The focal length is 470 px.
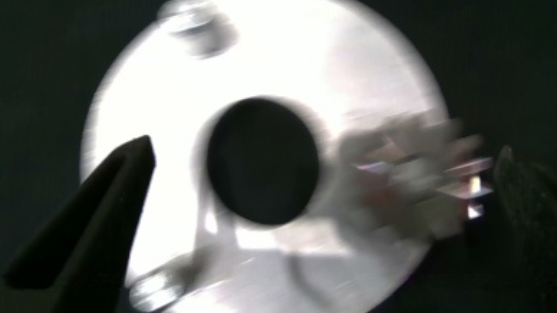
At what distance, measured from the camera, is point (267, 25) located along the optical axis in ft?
0.585

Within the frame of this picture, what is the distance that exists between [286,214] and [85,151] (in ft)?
0.283

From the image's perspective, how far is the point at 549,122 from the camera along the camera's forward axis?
0.173 metres

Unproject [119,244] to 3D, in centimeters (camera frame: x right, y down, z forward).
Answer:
(-3.4, 1.9, 10.1)

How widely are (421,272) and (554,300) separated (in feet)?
0.265

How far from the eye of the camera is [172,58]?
0.594 feet

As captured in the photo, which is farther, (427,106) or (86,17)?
(86,17)

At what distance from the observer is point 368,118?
17.4 cm

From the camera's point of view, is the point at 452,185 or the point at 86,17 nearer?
the point at 452,185

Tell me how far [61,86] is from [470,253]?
17.7cm

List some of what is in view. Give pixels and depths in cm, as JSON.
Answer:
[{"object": "white disc", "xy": [257, 49], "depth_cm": 17.8}]

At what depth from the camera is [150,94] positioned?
7.17 inches

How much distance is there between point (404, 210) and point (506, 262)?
0.058m

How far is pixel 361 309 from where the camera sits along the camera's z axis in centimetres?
17.4

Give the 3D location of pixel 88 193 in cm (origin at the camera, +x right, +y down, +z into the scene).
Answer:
(-4.1, 0.8, 10.0)

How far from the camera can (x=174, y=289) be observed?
0.505 ft

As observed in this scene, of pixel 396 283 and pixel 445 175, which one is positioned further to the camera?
pixel 396 283

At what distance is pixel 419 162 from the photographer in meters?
0.147
